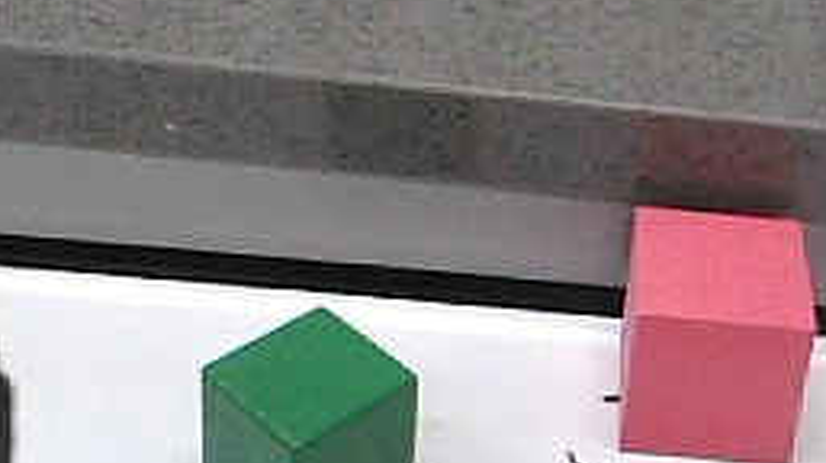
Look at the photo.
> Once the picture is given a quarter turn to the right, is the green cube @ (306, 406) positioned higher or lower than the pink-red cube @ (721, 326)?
higher
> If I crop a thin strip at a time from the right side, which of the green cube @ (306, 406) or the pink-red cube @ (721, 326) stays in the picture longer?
the green cube
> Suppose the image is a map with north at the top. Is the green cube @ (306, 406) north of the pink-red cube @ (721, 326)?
no
